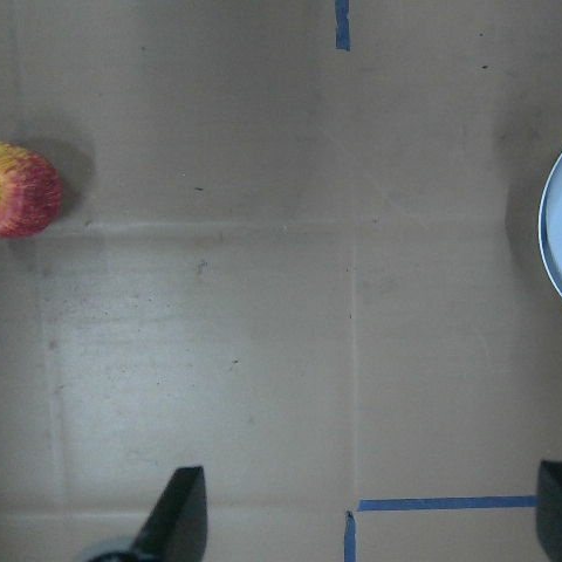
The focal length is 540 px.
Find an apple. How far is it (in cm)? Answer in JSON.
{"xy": [6, 190], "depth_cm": 36.9}
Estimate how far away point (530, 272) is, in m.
0.440
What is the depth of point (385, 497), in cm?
46.6
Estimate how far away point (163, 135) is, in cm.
42.5
